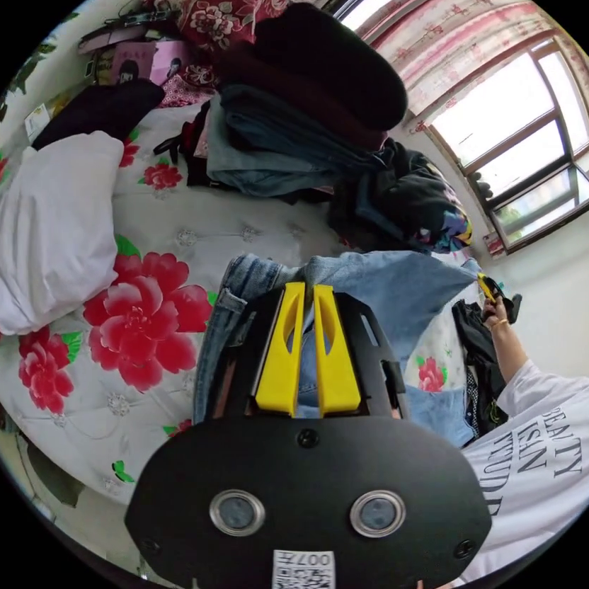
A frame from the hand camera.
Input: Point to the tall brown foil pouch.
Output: no tall brown foil pouch in this image
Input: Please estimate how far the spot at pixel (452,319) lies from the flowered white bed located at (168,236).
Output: ~117.8 cm
